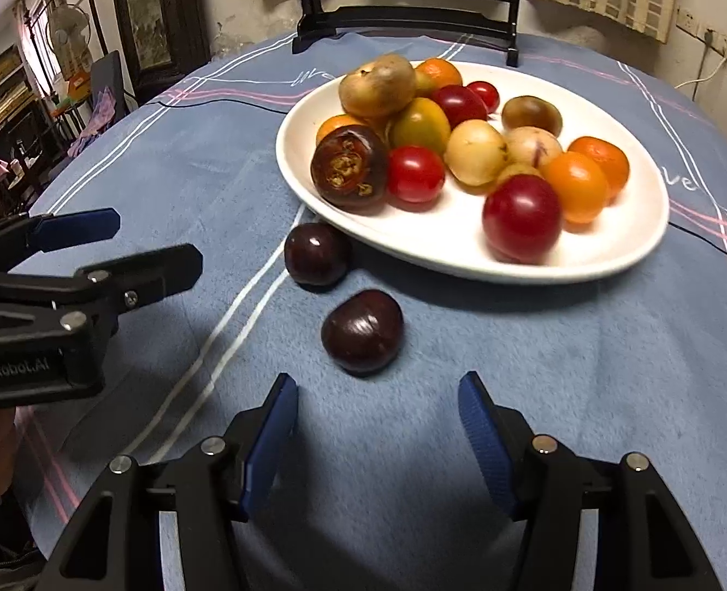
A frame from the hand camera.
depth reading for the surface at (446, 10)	378 millimetres.
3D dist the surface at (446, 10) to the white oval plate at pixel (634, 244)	499 millimetres.
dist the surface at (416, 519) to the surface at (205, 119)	370 millimetres.
